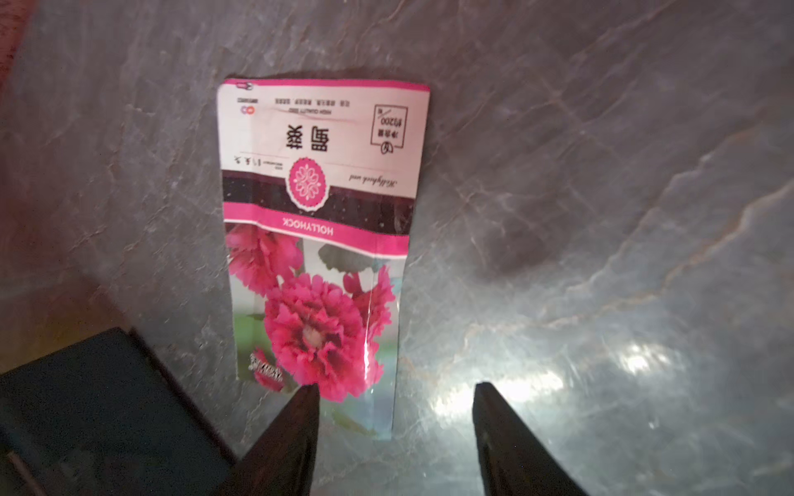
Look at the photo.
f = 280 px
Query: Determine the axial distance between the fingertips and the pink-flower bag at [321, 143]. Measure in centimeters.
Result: 7.6 cm
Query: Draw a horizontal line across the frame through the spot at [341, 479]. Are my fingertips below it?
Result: no
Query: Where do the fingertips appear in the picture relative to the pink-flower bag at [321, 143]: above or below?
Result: below
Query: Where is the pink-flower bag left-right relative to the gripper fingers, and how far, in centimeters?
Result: 3.5 cm left
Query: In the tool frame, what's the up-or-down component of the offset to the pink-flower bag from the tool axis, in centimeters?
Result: 6.8 cm up
